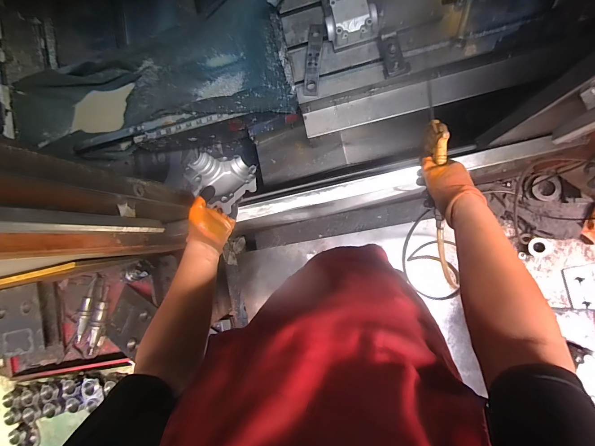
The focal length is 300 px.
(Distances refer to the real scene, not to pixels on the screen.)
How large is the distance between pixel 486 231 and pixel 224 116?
901 mm

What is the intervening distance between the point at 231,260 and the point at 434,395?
5.192ft

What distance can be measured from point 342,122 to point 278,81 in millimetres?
253

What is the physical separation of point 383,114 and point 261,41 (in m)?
0.485

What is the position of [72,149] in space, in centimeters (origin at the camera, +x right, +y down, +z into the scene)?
(-78.0, -25.5, 103.3)

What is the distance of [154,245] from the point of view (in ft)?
3.160

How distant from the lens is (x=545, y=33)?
2.642 ft

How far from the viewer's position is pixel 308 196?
0.891 meters

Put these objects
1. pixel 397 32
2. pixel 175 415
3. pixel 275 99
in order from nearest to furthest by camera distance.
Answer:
pixel 175 415, pixel 397 32, pixel 275 99

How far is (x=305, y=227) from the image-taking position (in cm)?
151.5

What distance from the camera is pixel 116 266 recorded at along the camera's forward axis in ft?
3.973

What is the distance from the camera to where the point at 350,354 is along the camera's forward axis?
12.46 inches

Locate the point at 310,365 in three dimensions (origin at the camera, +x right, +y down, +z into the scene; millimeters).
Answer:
(13, 145, 301)

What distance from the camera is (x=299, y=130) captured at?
3.682ft

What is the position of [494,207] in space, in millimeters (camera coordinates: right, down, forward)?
(901, -71, 1360)

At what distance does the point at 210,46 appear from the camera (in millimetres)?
1052

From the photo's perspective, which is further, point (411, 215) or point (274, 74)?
point (411, 215)

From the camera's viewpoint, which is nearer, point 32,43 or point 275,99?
point 275,99

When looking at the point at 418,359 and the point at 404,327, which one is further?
the point at 404,327

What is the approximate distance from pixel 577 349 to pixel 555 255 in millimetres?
566

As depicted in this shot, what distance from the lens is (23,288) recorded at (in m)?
1.160

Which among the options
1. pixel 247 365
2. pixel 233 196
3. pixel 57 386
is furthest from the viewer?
pixel 57 386

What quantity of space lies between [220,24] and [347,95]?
534mm
